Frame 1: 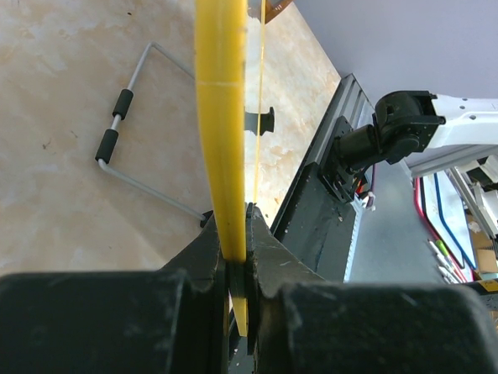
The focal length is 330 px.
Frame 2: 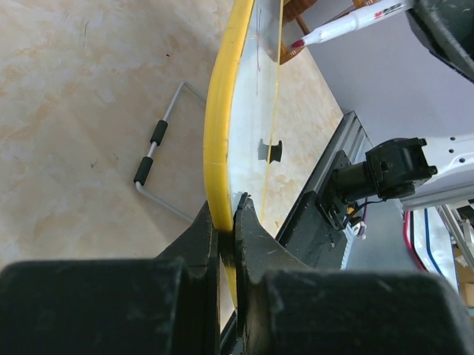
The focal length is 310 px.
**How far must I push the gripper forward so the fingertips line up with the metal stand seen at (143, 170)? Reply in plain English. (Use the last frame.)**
0.094 metres.

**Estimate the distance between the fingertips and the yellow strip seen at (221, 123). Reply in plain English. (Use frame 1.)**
It's 0.093 metres.

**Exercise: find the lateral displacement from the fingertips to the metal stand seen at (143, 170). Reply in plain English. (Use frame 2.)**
Probably 0.076 metres to the left.

